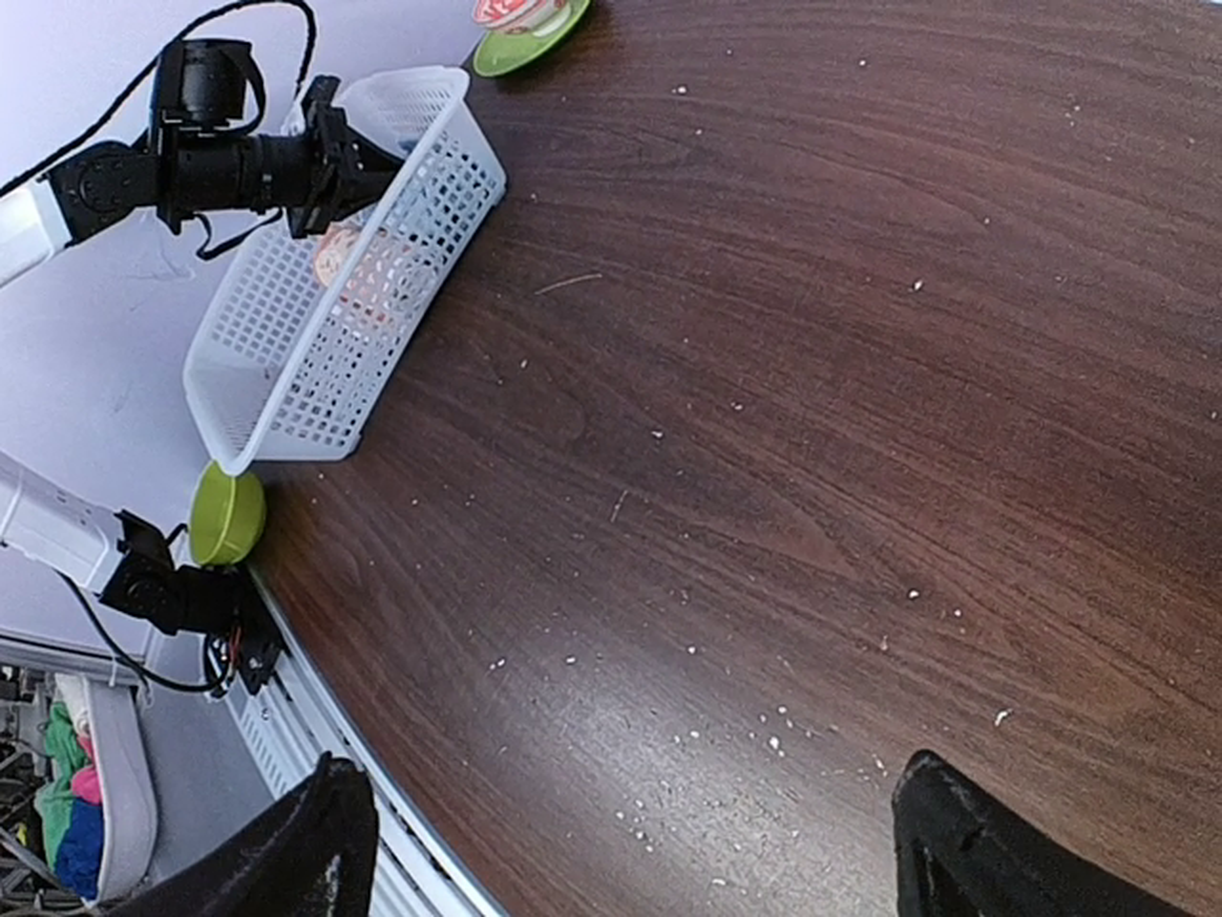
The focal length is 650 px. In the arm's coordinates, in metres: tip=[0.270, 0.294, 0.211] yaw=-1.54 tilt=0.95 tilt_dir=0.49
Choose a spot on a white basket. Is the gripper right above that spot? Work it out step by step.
White basket: at (316, 371)
Spot straight below the gripper: (871, 732)
Gap right in the image ≈ -0.323 m
Gap up in the image ≈ 0.238 m
Image right, in the arm's axes = (cos(yaw), sin(yaw)) = (cos(-1.54), sin(-1.54)) = (0.031, -1.000)
Image up, in the arm's axes = (-sin(yaw), cos(yaw)) = (1.000, 0.031)
Move = gap right * image right + gap up * image up = -0.323 * (0.031, -1.000) + 0.238 * (1.000, 0.031) = (0.228, 0.330) m
Goal = tip + move = (0.270, 0.294) + (0.228, 0.330) = (0.498, 0.624) m
Length of the move = sqrt(0.228^2 + 0.330^2) = 0.401 m
Lined up (within 0.02 m)? 0.401 >= 0.02, so no
